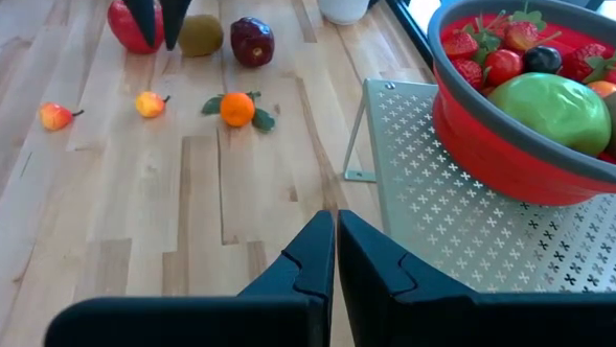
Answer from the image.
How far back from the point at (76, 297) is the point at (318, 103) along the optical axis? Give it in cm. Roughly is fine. 19 centimeters
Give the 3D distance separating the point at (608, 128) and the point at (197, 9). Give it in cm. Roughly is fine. 62 centimeters
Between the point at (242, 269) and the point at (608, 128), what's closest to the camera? The point at (608, 128)
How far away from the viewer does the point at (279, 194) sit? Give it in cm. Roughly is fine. 39 centimeters
